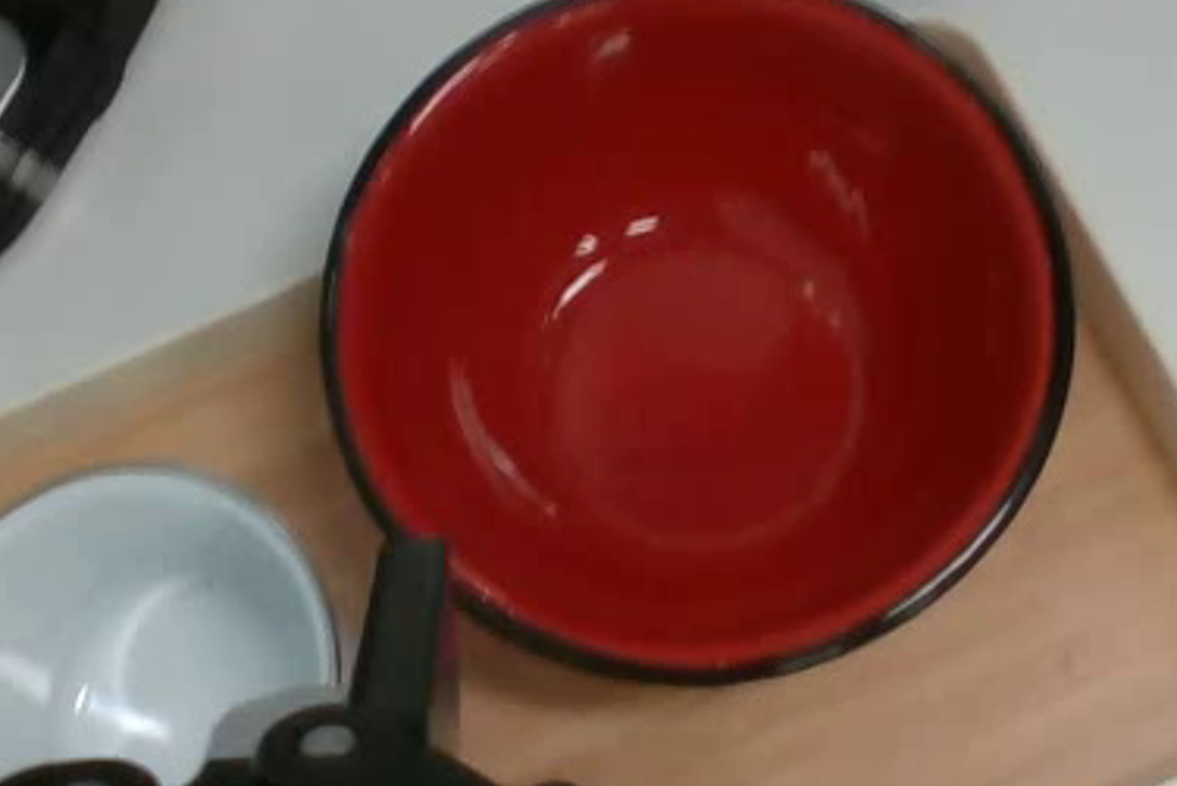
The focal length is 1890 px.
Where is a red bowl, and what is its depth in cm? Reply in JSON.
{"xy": [702, 295], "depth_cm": 44.3}
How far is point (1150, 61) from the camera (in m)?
0.469
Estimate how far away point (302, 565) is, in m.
0.409
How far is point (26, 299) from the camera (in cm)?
48.0
